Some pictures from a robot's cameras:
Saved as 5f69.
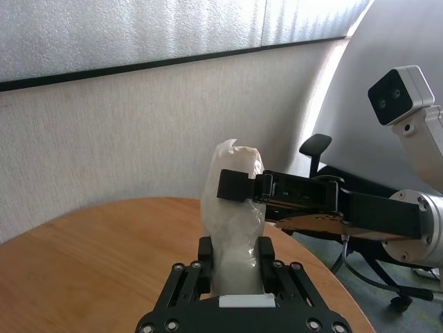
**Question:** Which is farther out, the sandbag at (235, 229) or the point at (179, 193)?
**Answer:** The point at (179, 193).

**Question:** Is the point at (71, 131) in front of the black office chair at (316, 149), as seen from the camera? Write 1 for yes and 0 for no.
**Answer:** 1

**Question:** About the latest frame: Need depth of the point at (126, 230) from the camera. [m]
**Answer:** 0.472 m.

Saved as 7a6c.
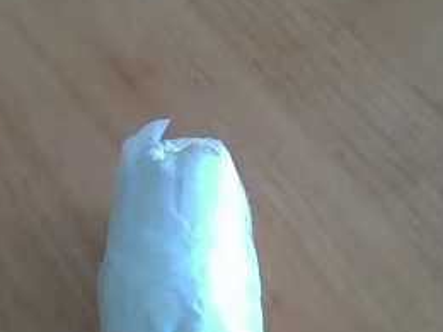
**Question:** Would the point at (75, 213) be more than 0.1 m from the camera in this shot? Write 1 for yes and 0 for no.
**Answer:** 1

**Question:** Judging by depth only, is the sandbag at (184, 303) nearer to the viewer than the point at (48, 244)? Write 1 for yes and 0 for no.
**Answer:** 1

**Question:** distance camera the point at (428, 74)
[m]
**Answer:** 0.276 m.

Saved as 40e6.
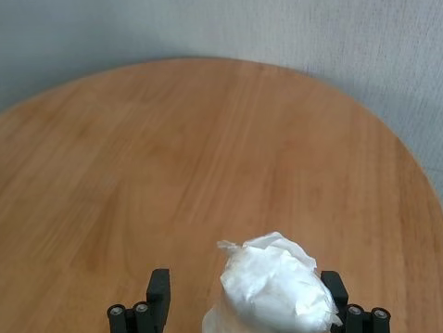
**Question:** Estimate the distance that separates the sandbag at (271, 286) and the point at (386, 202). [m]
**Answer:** 0.221 m.

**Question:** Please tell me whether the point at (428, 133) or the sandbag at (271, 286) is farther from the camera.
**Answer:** The point at (428, 133).

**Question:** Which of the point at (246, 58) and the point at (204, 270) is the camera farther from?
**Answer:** The point at (246, 58).

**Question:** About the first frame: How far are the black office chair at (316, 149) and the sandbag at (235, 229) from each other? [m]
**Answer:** 1.042 m.

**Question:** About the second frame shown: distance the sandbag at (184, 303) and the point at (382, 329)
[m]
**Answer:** 0.083 m.

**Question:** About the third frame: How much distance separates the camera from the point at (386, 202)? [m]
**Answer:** 0.314 m.

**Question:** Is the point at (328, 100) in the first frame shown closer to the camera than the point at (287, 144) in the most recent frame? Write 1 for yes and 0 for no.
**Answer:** 0

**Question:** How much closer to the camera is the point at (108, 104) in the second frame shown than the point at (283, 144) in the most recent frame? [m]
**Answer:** 0.127 m.

